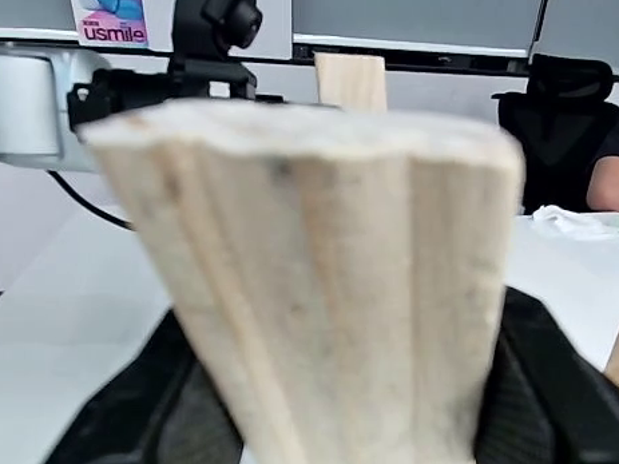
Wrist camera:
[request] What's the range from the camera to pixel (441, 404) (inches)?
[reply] 2.4 in
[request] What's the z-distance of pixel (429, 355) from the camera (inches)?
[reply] 2.3 in
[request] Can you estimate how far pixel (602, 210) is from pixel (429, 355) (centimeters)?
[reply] 91.6 cm
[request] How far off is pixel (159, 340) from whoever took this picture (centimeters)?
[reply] 6.4 cm
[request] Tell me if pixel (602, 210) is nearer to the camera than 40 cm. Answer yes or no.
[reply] no
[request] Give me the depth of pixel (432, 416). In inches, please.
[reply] 2.5 in
